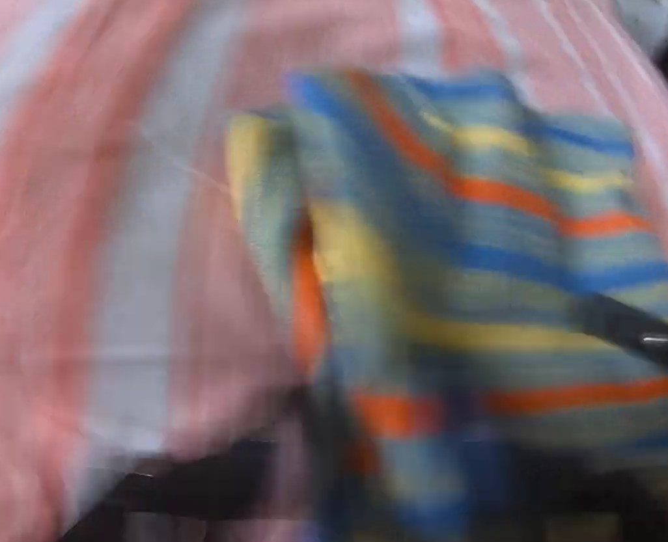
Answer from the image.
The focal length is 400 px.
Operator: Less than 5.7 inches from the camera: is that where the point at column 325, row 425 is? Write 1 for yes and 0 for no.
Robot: 1
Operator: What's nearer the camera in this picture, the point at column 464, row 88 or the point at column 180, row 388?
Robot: the point at column 180, row 388
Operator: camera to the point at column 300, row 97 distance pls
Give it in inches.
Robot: approximately 5.8 inches
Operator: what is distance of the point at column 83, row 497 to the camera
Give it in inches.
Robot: approximately 3.4 inches
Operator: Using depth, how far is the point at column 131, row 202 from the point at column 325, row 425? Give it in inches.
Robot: approximately 3.8 inches
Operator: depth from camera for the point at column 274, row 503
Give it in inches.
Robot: approximately 4.0 inches
